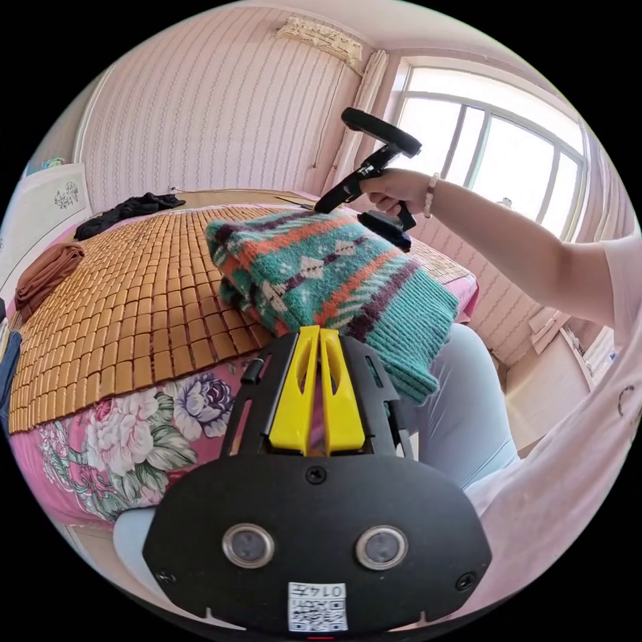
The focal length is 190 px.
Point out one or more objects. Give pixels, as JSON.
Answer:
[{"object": "patterned sweater", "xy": [321, 274]}, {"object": "bamboo mat", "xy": [134, 307]}]

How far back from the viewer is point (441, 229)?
1554mm

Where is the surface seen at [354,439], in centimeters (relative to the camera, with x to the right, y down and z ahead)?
(1.2, 4.1, 6.1)

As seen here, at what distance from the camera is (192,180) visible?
50.43 inches

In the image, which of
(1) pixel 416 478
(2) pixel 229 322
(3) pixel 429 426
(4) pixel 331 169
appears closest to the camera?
(1) pixel 416 478

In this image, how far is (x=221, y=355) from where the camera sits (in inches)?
8.54

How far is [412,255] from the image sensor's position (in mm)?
810

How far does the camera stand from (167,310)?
0.248 metres

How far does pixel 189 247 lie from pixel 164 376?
41.2 centimetres

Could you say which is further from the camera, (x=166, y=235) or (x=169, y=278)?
(x=166, y=235)

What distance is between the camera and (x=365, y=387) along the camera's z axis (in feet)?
0.265

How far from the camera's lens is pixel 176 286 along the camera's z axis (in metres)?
0.285

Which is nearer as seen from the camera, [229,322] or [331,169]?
[229,322]

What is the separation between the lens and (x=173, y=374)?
18.0 centimetres

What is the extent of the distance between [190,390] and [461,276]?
45.80 inches

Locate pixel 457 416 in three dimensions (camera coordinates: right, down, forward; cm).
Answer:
(27.7, 18.4, 30.1)

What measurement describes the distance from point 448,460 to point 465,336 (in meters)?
0.288

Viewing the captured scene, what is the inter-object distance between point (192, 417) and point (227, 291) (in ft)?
0.631
